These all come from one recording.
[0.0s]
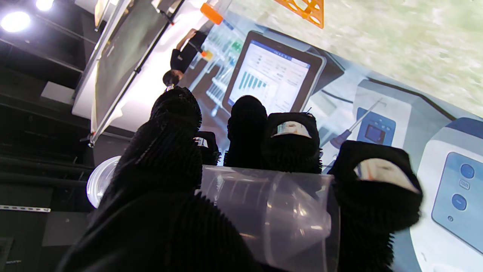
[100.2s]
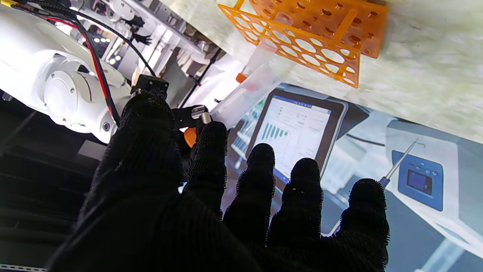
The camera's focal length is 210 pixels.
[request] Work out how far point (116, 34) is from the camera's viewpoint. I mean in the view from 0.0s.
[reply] Approximately 2.36 m.
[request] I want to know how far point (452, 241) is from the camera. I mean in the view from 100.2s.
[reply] About 0.41 m from the camera.
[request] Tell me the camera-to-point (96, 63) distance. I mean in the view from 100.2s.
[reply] About 0.26 m from the camera.
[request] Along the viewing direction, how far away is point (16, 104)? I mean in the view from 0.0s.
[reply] 2.87 m, roughly.
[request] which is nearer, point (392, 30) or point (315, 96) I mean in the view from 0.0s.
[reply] Point (392, 30) is the nearer one.
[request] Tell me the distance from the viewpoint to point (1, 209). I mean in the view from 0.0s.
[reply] Its depth is about 2.09 m.
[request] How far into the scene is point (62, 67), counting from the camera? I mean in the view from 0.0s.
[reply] The depth is 3.42 m.
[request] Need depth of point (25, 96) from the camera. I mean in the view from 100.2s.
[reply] I'd say 0.27 m.
